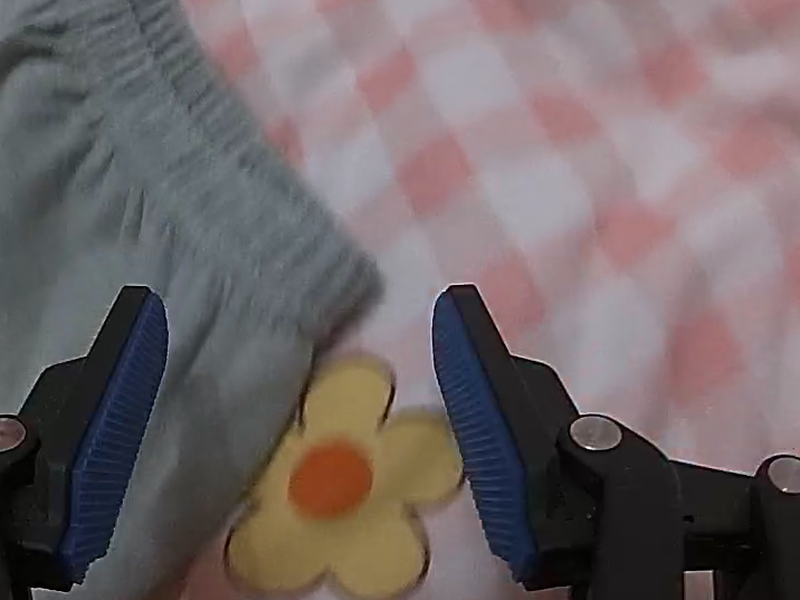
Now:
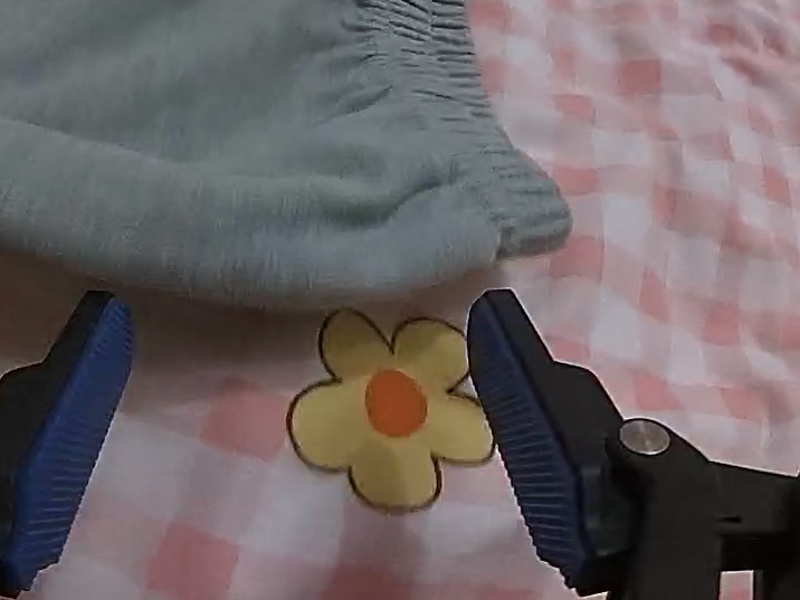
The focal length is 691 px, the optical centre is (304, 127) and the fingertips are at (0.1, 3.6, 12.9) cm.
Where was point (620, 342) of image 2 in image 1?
[554, 210]
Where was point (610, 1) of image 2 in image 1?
out of view
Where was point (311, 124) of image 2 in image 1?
[101, 260]
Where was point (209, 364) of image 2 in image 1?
[163, 586]
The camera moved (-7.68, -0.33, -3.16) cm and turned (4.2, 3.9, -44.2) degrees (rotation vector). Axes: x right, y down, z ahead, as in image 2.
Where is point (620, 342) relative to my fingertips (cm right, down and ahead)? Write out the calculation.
In image 1: (554, 210)
Lens distortion: too large to triangulate
Depth ≈ 17.0 cm
Right of the camera ≈ 8.8 cm
Down from the camera ≈ 5.9 cm
From the fingertips = (right, down, depth) - fingertips = (8.8, 5.9, 17.0) - (0.1, 3.6, 12.9) = (8.7, 2.3, 4.1) cm
Would the fingertips close on that exact spot? no
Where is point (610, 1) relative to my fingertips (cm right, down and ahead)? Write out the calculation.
In image 1: out of view, so can't triangulate
Depth ≈ 27.5 cm
Right of the camera ≈ 13.3 cm
Down from the camera ≈ -5.5 cm
From the fingertips = (right, down, depth) - fingertips = (13.3, -5.5, 27.5) - (0.1, 3.6, 12.9) = (13.2, -9.1, 14.6) cm
Would the fingertips close on that exact spot? no
